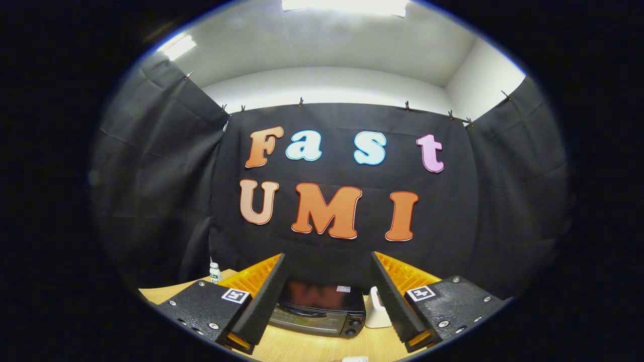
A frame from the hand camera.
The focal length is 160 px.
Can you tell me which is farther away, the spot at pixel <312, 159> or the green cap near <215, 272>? the spot at pixel <312, 159>
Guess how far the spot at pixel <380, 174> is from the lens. about 814mm
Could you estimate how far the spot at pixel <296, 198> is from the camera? about 858mm
